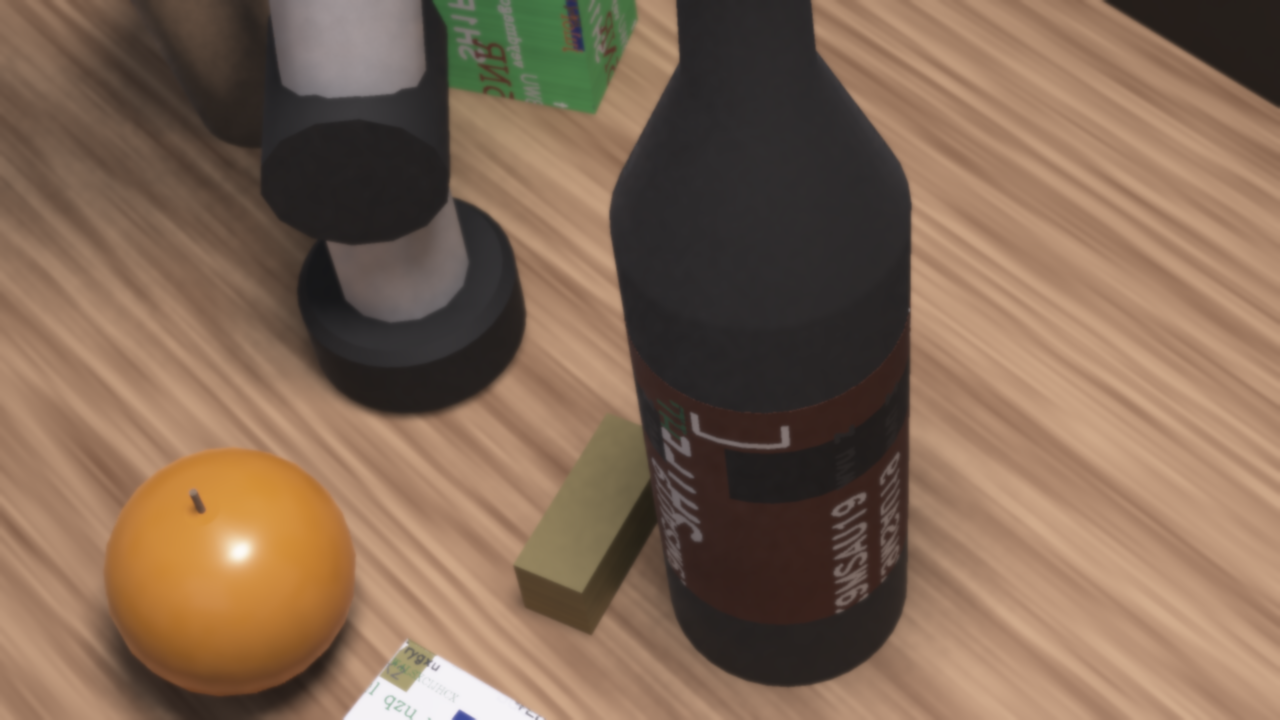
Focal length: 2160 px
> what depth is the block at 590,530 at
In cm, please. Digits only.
67.8
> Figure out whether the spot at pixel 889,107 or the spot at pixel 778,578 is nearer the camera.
spot at pixel 778,578
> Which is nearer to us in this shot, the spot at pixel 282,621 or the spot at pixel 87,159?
spot at pixel 282,621
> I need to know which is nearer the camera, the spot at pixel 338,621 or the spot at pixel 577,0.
spot at pixel 338,621
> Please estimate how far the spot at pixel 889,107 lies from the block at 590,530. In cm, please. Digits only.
22.4
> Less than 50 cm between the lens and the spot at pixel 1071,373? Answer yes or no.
No
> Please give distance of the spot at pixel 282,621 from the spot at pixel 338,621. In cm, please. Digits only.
2.6
